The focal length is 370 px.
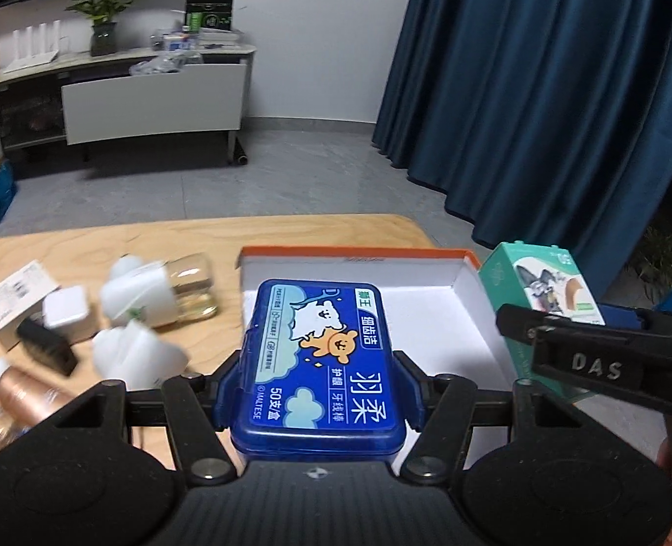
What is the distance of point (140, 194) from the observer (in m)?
1.075

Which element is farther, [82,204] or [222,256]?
[82,204]

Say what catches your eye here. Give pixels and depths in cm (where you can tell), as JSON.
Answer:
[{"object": "wooden table", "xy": [204, 235], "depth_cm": 36.6}, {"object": "copper tube", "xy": [27, 392], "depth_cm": 16.6}, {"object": "glass bottle", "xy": [194, 294]}, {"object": "small carton", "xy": [12, 299], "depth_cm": 21.4}, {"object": "blue plastic floss-pick box", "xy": [322, 357], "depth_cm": 13.2}]

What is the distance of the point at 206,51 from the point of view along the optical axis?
1004 millimetres

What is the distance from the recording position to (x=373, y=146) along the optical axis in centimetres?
176.0

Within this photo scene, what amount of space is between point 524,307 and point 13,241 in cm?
48.1

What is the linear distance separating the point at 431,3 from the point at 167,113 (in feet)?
3.754

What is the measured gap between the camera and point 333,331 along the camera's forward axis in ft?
0.471

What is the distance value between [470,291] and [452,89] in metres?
1.202

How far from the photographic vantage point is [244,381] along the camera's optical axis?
12.1cm

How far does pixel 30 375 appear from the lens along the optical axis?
7.00 inches

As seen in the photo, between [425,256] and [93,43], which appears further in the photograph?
[93,43]

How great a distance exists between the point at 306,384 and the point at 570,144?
1.170m

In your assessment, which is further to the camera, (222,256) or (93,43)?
(93,43)

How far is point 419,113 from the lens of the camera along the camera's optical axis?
144.6 centimetres

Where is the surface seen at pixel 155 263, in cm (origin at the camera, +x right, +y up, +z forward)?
(-13.3, 0.7, 24.7)

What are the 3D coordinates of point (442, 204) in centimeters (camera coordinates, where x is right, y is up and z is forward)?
(43.8, 28.1, 143.8)

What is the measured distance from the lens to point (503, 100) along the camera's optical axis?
1063 millimetres
